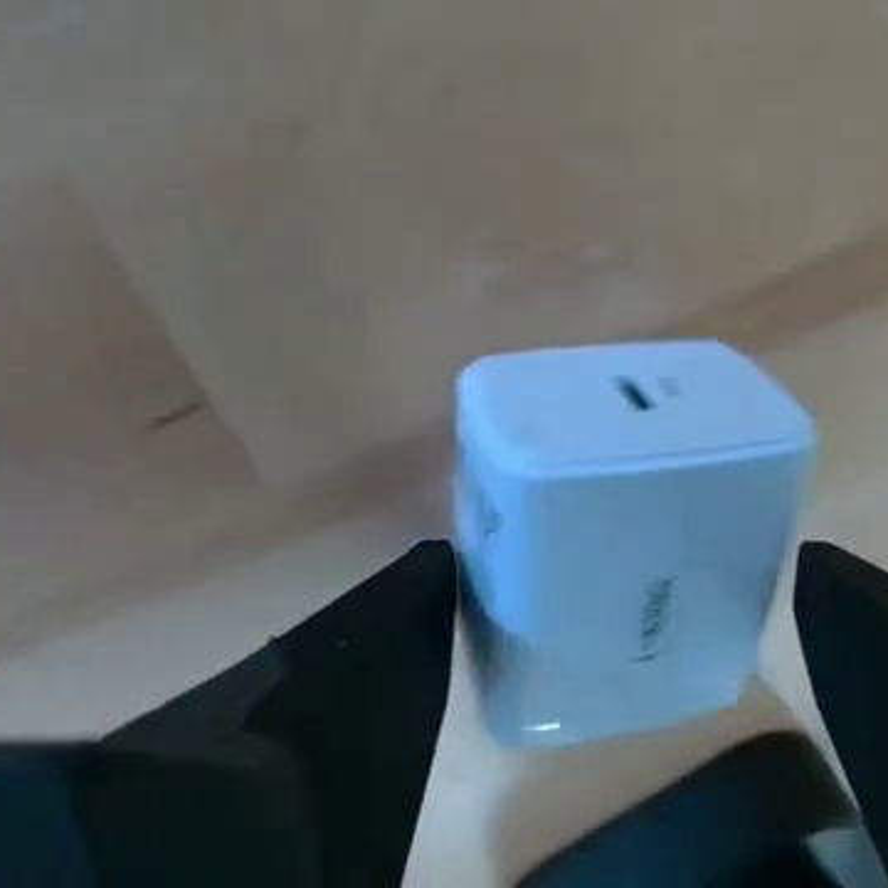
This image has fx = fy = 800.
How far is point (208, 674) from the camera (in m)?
0.117
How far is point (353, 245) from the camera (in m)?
0.092
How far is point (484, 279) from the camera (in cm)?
10.0
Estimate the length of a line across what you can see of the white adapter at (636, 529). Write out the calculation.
Actual span ≈ 4.9 cm
Endpoints: (636, 344), (636, 728)
Span in the image = 728 − 344 = 384 px
